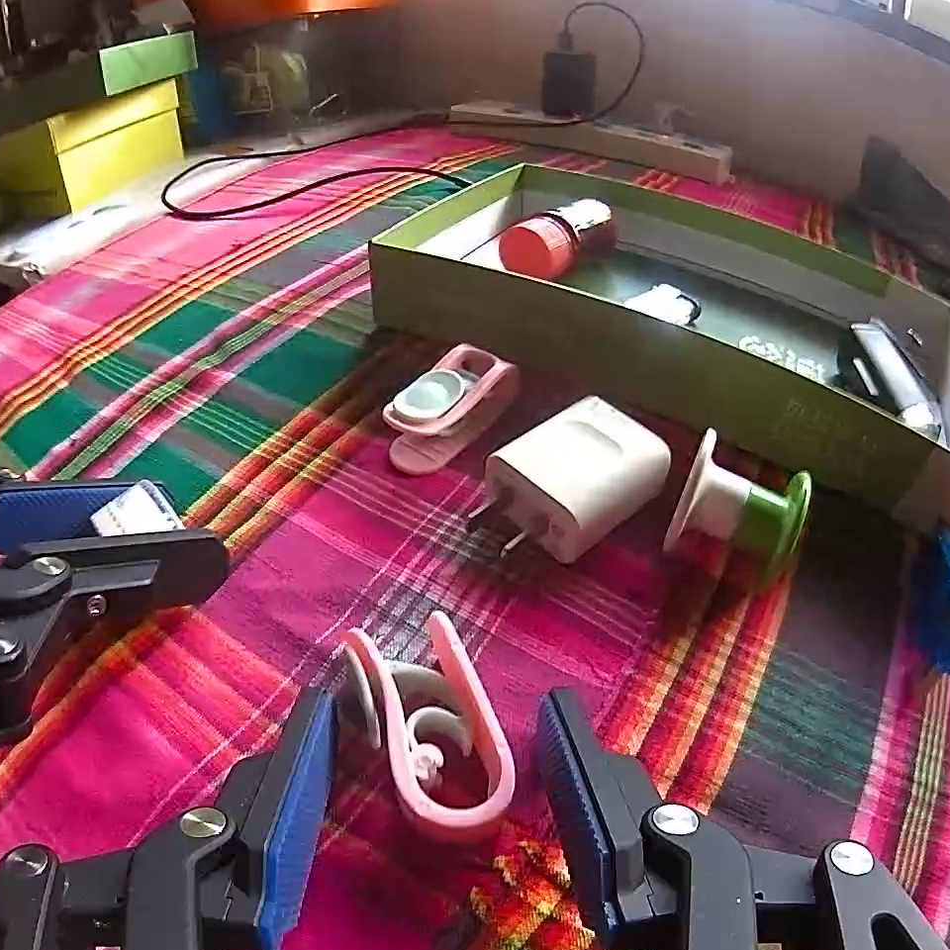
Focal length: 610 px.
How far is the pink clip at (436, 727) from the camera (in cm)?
11.9
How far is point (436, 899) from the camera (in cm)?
10.3
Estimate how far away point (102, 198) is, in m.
0.41
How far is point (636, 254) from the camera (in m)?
0.27
